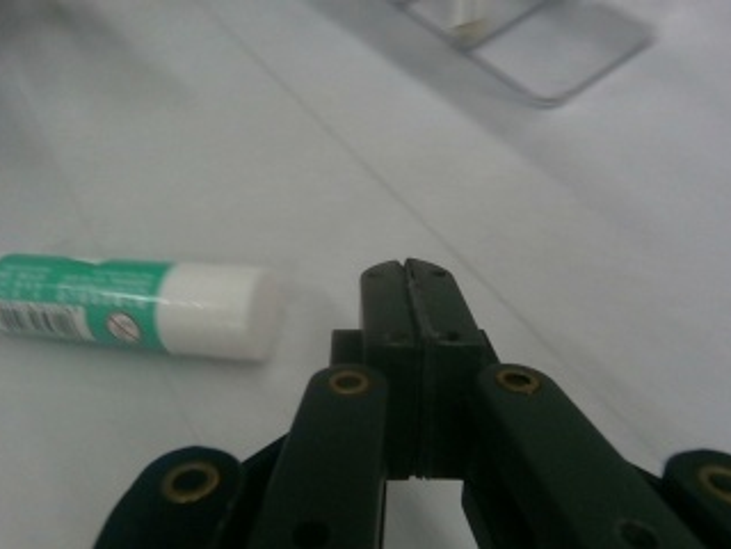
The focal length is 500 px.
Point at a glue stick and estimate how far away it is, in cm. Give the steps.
Pixel: (172, 307)
Edges: (107, 343), (113, 261)
Span in pixels = √((113 − 107)² + (343 − 261)²) = 82 px
Real span ≈ 2.3 cm
Depth = focal length × real span ÷ span in pixels = 500 × 2.3 ÷ 82 = 14.0 cm
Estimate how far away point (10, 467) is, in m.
0.139
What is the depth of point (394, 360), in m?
0.076
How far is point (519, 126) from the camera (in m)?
0.173
